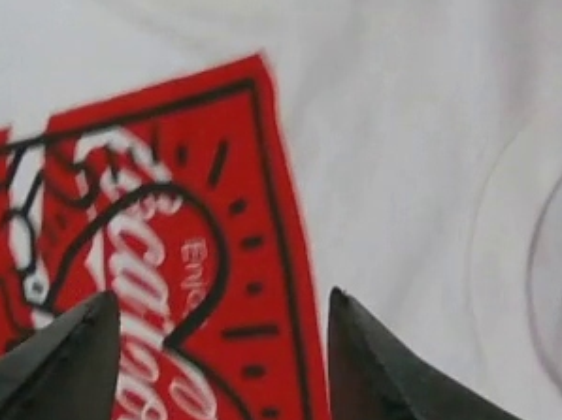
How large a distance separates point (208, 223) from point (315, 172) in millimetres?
65

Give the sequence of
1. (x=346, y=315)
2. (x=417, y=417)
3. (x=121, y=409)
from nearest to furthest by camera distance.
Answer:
(x=417, y=417) → (x=346, y=315) → (x=121, y=409)

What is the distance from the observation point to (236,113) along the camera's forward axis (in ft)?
1.150

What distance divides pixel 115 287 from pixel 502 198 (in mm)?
213

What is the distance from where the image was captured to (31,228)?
0.432 m

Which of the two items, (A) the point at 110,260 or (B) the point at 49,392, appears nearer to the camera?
(B) the point at 49,392

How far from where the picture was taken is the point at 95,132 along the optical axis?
1.306 feet

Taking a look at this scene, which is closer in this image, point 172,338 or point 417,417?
point 417,417

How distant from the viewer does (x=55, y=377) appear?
0.100 metres

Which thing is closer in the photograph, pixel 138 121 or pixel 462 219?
pixel 462 219

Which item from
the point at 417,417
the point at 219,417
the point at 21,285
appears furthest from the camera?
the point at 21,285

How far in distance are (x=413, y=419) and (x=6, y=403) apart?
1.89 inches

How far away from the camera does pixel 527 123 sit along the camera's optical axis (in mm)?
285

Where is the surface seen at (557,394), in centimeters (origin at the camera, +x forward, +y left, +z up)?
(29.0, -10.7, -7.2)

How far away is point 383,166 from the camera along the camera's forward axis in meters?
0.316

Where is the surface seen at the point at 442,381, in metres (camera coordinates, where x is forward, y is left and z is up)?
(0.098, -0.021, -0.023)

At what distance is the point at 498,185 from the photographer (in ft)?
0.962

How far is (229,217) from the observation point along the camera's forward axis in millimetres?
359

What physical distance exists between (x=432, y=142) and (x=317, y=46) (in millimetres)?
67

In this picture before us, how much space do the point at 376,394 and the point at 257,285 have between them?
0.264 meters

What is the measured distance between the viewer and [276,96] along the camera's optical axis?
33.8 cm

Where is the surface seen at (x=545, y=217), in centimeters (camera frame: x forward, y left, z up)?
(28.5, -10.0, -0.3)

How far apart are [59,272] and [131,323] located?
5.9cm
